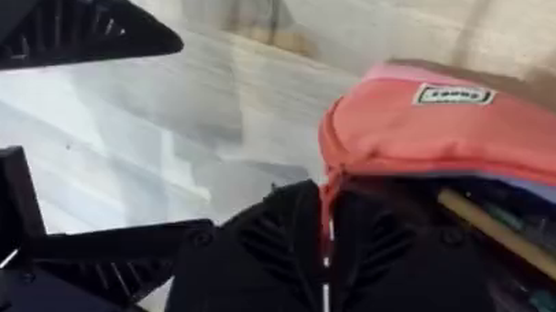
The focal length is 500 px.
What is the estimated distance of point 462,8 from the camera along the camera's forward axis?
0.265 meters

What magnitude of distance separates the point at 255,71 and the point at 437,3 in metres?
0.132

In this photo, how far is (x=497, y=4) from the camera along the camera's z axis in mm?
255

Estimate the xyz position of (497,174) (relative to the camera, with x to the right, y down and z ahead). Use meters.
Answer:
(0.094, 0.008, 0.207)

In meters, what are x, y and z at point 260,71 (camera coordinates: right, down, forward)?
(-0.011, -0.058, 0.347)

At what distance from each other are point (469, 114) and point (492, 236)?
65 mm

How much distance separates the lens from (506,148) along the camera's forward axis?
206 millimetres

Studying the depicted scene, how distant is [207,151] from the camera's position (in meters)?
0.394

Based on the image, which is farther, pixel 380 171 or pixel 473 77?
pixel 473 77

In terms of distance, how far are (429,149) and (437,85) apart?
0.045 m

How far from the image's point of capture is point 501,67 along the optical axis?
0.262 m

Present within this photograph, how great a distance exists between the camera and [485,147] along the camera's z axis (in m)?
0.208

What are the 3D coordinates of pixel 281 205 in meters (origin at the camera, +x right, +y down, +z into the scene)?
(0.001, 0.016, 0.164)

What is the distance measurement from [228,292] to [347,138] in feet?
0.383

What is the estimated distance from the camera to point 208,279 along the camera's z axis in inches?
5.34

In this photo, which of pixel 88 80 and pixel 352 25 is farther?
pixel 88 80

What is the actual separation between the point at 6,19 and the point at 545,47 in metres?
0.252

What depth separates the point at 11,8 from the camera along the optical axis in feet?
0.723

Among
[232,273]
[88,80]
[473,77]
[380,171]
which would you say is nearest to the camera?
[232,273]

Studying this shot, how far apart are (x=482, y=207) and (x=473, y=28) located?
9.8 centimetres

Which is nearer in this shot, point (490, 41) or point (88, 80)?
point (490, 41)

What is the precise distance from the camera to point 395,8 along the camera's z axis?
28.5 centimetres

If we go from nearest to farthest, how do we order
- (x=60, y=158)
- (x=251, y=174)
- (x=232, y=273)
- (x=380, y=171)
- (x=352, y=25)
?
(x=232, y=273)
(x=380, y=171)
(x=352, y=25)
(x=251, y=174)
(x=60, y=158)
